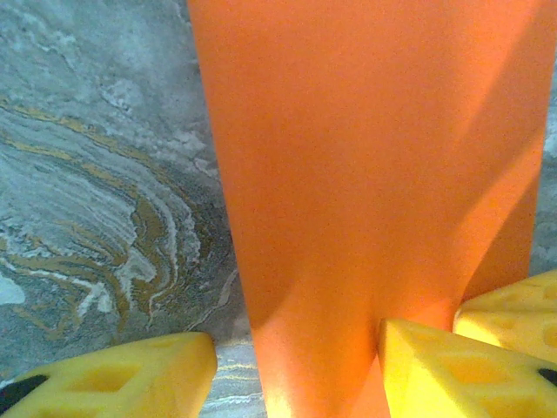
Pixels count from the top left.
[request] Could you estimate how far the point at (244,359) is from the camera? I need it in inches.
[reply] 4 in
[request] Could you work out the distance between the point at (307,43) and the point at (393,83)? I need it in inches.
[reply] 1 in
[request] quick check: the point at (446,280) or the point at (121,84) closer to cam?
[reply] The point at (121,84)
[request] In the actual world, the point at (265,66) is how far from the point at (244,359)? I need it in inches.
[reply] 3 in
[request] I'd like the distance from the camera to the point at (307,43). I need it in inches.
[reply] 3 in
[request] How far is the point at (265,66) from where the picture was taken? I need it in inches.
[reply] 3 in
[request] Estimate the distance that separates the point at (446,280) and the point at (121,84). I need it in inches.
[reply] 4 in
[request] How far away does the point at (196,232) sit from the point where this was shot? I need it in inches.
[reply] 3 in
